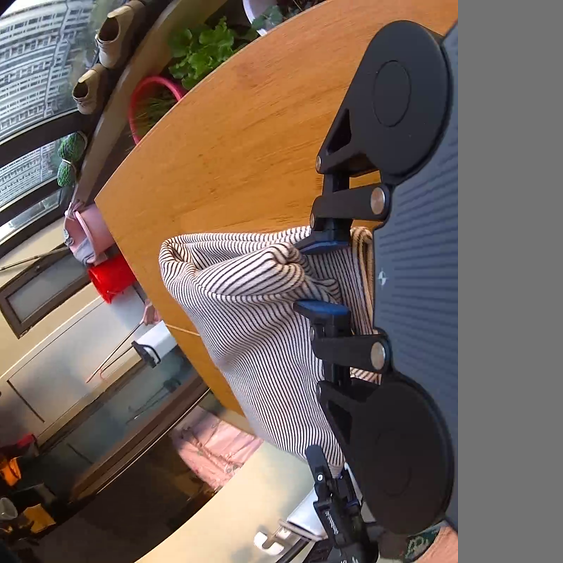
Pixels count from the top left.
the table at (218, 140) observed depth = 16.9 centimeters
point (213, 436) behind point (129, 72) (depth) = 125.0 centimeters
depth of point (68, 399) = 176.9 centimeters
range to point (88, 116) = 75.3 centimeters
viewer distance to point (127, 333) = 216.7 centimeters
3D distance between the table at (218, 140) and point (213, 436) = 213.6 centimeters
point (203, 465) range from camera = 153.3 centimeters
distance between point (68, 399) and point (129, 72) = 238.6 centimeters
